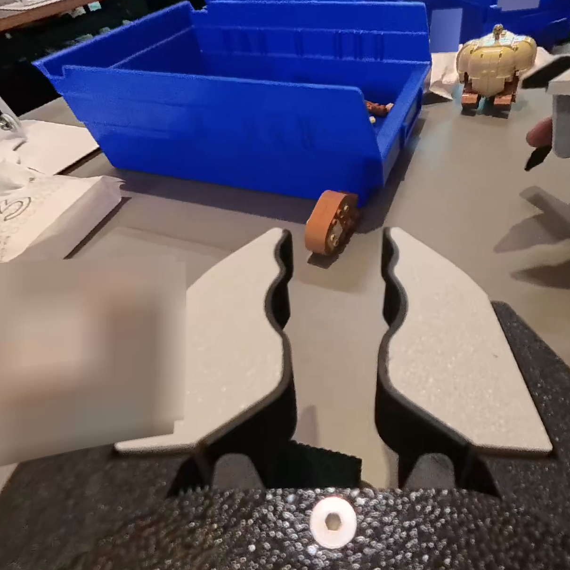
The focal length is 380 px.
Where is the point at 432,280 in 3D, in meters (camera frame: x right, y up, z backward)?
(0.039, 0.001, -0.095)

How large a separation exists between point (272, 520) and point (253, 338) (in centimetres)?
3.8

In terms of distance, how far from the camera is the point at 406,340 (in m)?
0.079

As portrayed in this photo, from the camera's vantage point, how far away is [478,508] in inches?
1.93

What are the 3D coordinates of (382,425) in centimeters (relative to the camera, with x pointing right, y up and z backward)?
(2.0, -2.8, -7.5)

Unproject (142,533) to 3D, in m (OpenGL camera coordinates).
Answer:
(-0.017, -0.031, -0.053)

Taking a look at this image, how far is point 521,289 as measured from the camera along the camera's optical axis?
0.739 ft

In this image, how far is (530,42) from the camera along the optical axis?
34.1 centimetres

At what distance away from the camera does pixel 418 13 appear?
34.0 cm

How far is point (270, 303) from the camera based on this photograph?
94 millimetres

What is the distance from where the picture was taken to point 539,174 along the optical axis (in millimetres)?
297

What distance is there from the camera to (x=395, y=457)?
179mm

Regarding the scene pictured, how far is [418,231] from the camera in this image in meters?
0.276
